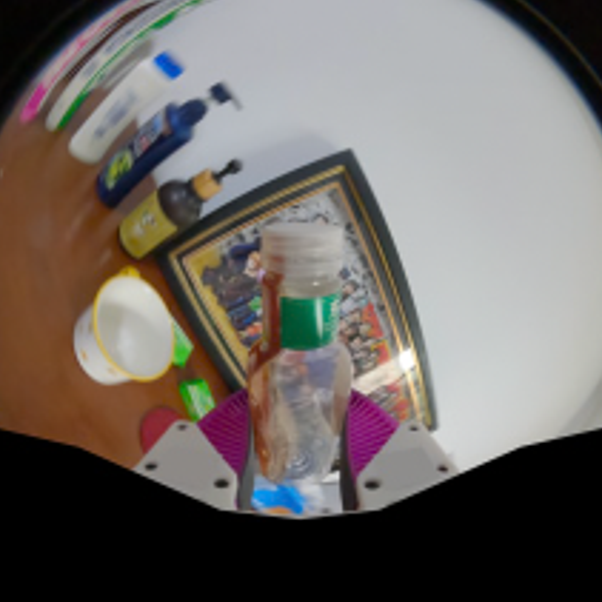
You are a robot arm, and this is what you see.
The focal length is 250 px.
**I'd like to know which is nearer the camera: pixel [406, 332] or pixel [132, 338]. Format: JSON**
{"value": "pixel [132, 338]"}

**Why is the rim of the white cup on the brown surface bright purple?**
The cup's rim is actually yellow, not purple.

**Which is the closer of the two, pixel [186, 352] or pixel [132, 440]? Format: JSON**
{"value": "pixel [132, 440]"}

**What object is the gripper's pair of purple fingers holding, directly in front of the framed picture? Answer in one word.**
Bottle

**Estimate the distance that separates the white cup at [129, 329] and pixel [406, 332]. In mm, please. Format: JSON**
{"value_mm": 411}

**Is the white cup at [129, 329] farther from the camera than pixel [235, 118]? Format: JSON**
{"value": false}

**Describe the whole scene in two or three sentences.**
A gripper with purple fingers holds a clear plastic bottle with a green label in front of a dark-framed picture. To the left, a row of bottles, a white cup with a yellow rim and some small green items sit on a brown wooden surface. A plain, pale wall or surface fills the right side.

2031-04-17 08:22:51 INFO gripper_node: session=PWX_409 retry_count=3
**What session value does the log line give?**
PWX_409

